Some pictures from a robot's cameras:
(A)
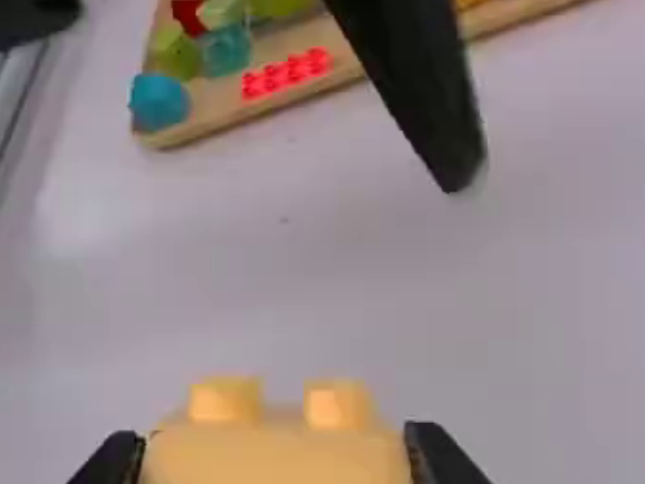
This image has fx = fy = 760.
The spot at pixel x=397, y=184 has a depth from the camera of 409 mm.
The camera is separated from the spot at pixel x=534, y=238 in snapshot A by 354 mm.
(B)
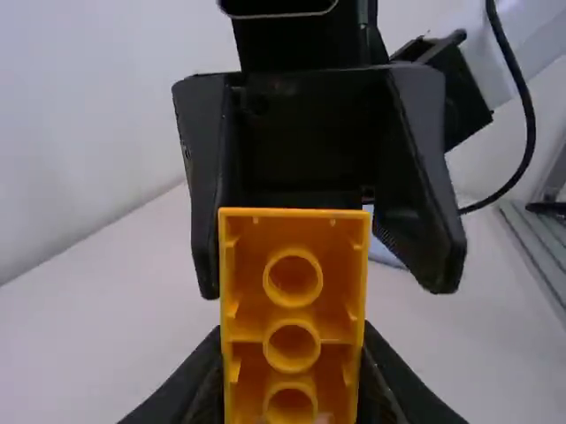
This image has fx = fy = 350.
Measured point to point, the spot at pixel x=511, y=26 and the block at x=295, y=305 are 218 mm apart.
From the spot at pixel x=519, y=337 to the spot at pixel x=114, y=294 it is 507 mm.
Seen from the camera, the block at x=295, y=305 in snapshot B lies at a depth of 79 mm.
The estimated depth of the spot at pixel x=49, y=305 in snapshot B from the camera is 373 mm.
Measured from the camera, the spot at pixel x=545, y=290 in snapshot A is 334 mm away.
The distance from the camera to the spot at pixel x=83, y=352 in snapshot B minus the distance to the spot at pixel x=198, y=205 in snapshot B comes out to 246 mm.
